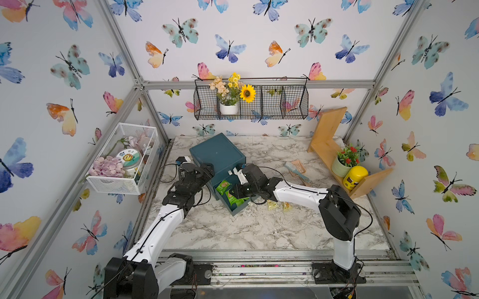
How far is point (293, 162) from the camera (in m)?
1.095
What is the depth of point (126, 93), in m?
0.892
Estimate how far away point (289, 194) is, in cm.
60.2
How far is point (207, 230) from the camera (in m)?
0.868
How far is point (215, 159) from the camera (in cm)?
84.1
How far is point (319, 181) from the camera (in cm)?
103.4
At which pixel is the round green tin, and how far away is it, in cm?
(129, 157), 66.7 cm
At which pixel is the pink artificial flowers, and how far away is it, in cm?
(110, 166), 60.6 cm
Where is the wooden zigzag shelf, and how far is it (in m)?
(322, 143), 1.102 m
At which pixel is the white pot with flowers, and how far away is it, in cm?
(232, 109), 94.2 cm
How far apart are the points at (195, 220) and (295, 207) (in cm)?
48.7
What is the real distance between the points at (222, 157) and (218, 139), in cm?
11.9
